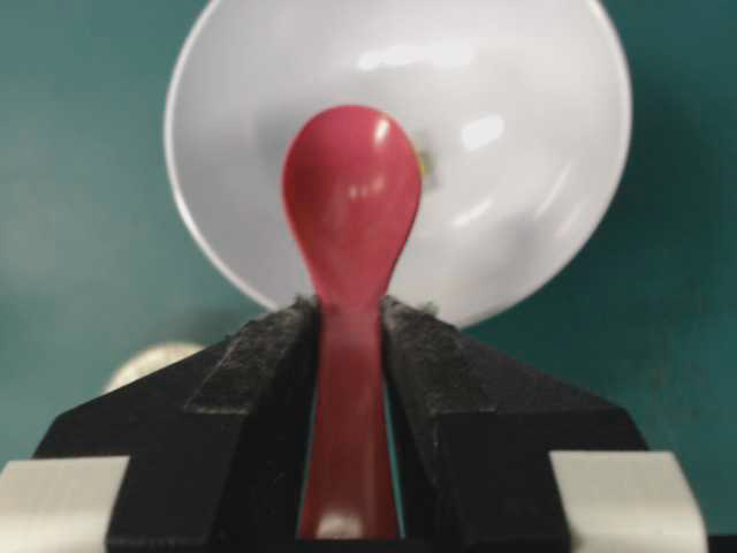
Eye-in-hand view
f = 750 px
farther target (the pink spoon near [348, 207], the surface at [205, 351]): The pink spoon near [348, 207].
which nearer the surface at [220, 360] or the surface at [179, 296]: The surface at [220, 360].
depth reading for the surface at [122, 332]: 31 centimeters.
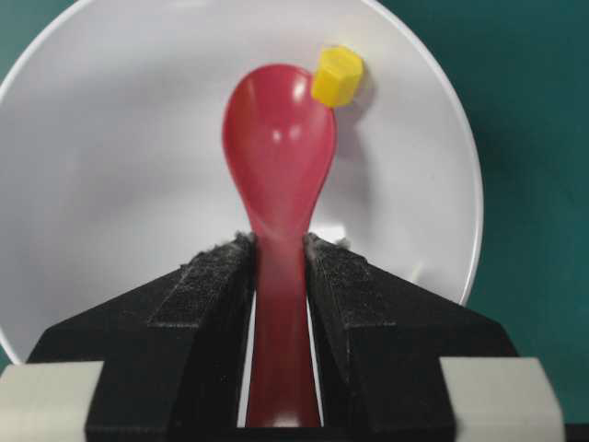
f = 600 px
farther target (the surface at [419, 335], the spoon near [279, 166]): The spoon near [279, 166].
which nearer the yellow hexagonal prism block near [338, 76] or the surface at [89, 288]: The yellow hexagonal prism block near [338, 76].
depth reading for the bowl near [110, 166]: 22 centimeters.
